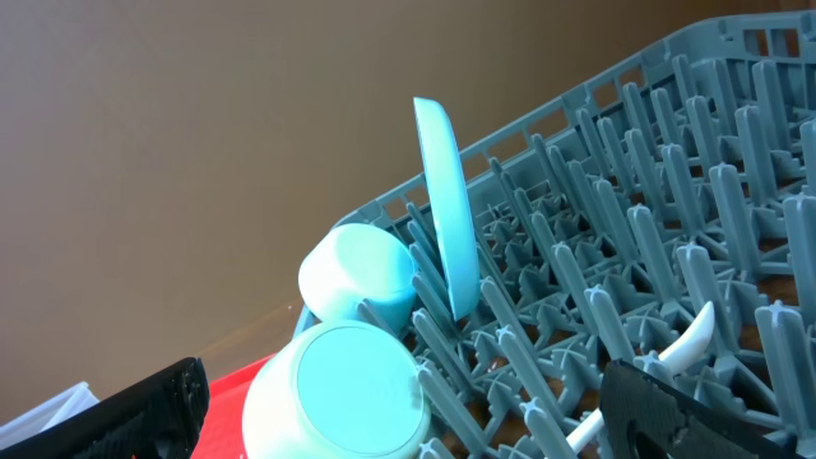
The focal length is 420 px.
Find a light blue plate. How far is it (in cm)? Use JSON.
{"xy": [437, 142], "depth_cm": 28.2}
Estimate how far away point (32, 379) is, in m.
0.735
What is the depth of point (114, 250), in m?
0.645
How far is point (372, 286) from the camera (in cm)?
36.7
